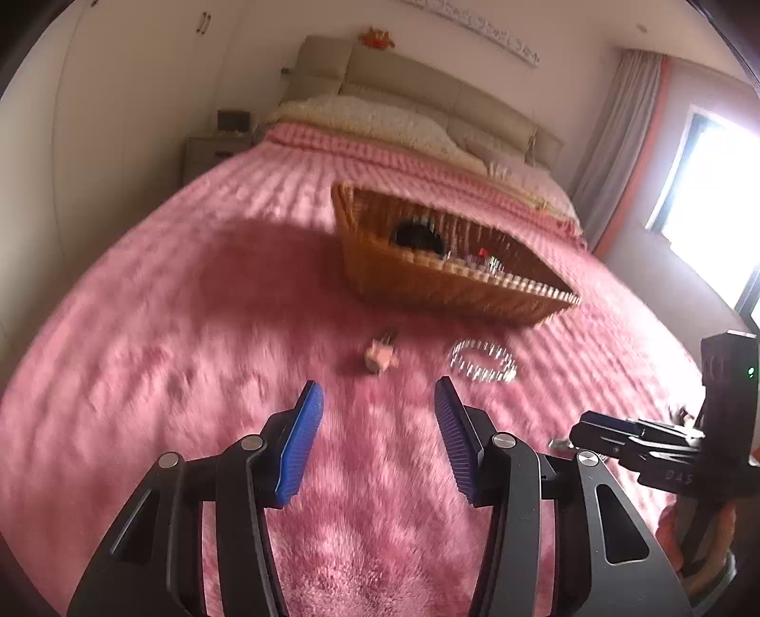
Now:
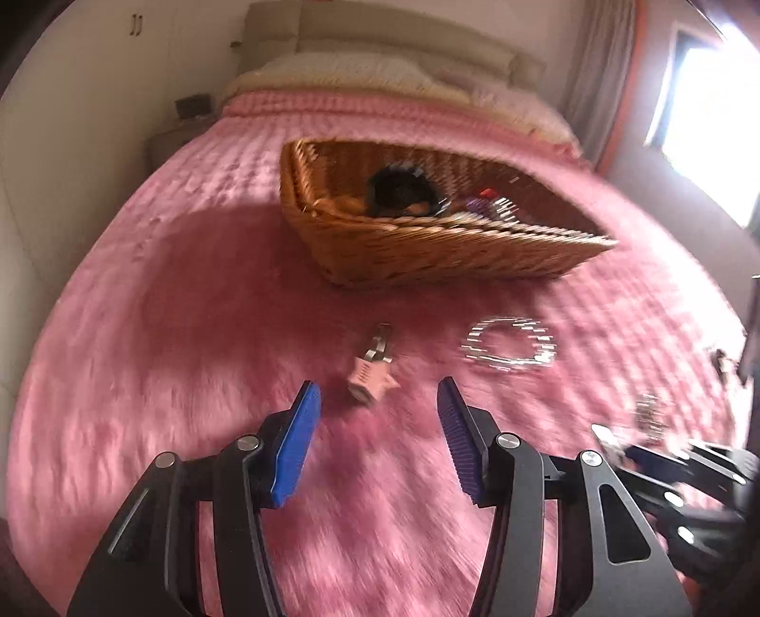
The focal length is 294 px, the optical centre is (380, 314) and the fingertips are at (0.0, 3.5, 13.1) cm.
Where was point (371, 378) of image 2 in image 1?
[380, 357]
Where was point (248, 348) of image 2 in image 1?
[292, 322]
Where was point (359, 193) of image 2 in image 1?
[383, 235]
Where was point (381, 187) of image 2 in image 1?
[401, 234]
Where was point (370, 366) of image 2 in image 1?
[380, 351]
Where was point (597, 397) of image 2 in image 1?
[550, 414]
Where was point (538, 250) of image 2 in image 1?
[514, 297]
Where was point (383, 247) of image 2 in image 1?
[403, 273]
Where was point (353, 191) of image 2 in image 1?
[379, 232]
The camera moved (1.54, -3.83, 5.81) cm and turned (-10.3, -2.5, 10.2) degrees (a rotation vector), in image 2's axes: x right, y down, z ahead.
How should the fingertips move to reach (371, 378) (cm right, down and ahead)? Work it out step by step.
Same point in image 1: (380, 357)
Lens distortion: small
With the camera's turn undone = (380, 357) rotated by (10.3, 2.5, -10.2) degrees = (396, 302)
Shift in y = 302 - 378 = -76 px
Pixels from centre = 302 - 314 = -12 px
Depth = (focal length * move down - pixels from centre * move ahead) / shift = (294 * (-3.83) - (-12) * 5.81) / (-76) = (-1126.02 - (-69.72)) / (-76) = -1056.3 / (-76) = 13.9 cm
Right of the camera = (x - centre x) * depth / focal length = (371 - 380) * 13.9 / 294 = -0.4 cm
Down from the camera = (y - centre y) * depth / focal length = (378 - 314) * 13.9 / 294 = 3.0 cm
Offset = (right, down, depth) - fingertips = (-0.4, 3.0, 13.9) - (0.0, 3.5, 13.1) = (-0.4, -0.5, 0.8) cm
Between the fingers? maybe
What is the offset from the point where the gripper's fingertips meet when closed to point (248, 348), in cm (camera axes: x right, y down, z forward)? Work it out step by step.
Same point in image 1: (292, 322)
Lens distortion: small
With the camera's turn undone = (292, 322) rotated by (10.3, 2.5, -10.2) degrees = (303, 284)
Shift in y = 284 - 348 = -64 px
Pixels from centre = 284 - 314 = -30 px
Depth = (focal length * move down - pixels from centre * move ahead) / shift = (294 * (-3.83) - (-30) * 5.81) / (-64) = (-1126.02 - (-174.3)) / (-64) = -951.72 / (-64) = 14.9 cm
Right of the camera: about -7.2 cm
Down from the camera: about 1.9 cm
Offset = (right, down, depth) - fingertips = (-7.2, 1.9, 14.9) - (0.0, 3.5, 13.1) = (-7.2, -1.6, 1.8) cm
Between the fingers? no
